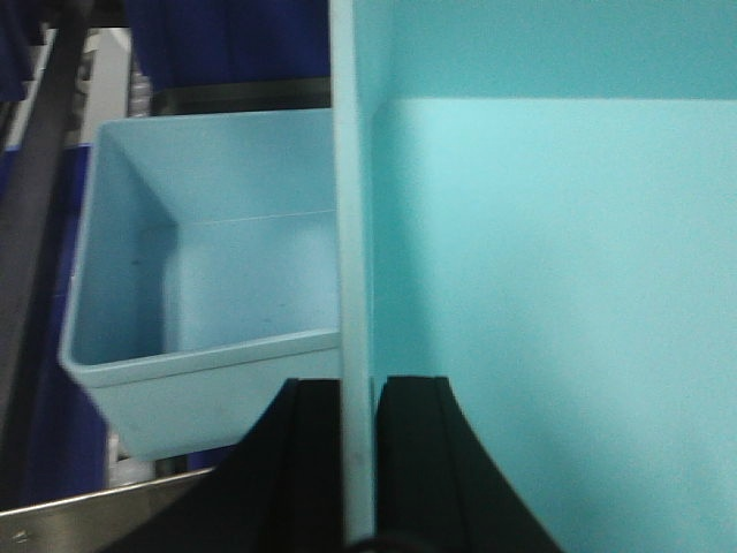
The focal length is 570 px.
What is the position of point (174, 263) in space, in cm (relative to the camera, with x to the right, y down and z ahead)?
(-15.8, 1.1, 49.8)

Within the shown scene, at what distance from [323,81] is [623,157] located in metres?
0.542

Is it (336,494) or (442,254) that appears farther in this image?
(442,254)

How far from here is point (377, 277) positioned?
0.666ft

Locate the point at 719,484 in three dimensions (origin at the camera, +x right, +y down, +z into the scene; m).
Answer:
(0.119, 0.077, 0.187)

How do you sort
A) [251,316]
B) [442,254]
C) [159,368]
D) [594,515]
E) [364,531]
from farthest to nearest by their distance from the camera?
[251,316]
[159,368]
[442,254]
[594,515]
[364,531]

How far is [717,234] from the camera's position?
0.709 feet

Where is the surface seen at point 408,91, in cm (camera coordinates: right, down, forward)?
(2.2, -6.7, 23.8)

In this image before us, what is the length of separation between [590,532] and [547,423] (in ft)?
0.108

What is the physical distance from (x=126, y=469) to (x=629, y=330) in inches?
13.51

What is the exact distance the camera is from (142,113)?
61.4 cm

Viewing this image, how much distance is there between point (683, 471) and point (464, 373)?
7.8 cm

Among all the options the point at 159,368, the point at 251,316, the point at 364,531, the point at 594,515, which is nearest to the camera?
the point at 364,531

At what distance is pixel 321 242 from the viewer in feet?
1.747

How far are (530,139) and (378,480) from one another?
177 millimetres

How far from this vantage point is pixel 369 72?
0.205m

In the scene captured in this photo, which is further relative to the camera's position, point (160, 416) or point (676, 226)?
point (160, 416)

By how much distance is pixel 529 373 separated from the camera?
0.639 ft

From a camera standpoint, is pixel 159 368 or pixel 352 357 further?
pixel 159 368

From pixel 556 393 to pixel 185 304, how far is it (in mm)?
357

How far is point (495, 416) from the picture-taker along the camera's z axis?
183 millimetres

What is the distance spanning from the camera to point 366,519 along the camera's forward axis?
0.284 feet

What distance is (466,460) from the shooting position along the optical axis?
8.7cm
